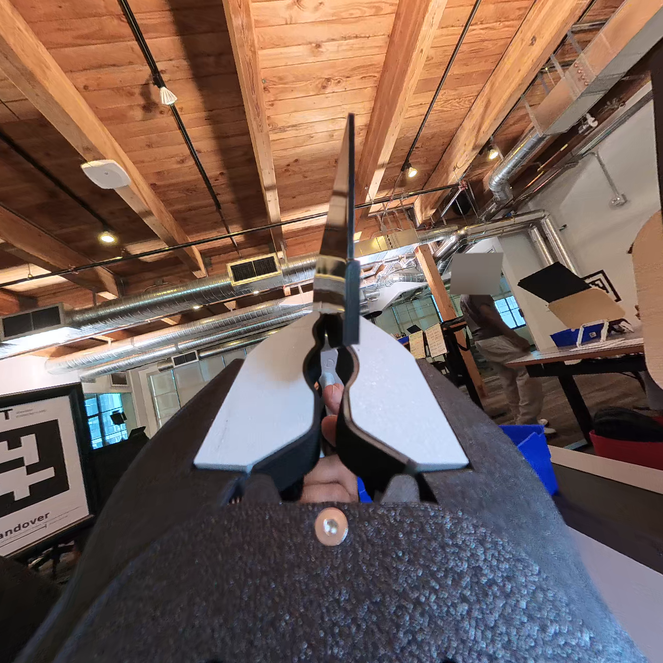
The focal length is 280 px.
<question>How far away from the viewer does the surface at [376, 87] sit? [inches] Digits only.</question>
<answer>102.6</answer>
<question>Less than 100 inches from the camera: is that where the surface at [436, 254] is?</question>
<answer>Nope.</answer>
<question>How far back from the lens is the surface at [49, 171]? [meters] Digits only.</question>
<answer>2.402</answer>
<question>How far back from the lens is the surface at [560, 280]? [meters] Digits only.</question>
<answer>1.690</answer>
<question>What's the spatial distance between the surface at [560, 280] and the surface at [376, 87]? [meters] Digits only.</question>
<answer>2.386</answer>
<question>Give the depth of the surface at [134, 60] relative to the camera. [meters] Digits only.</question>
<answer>1.892</answer>
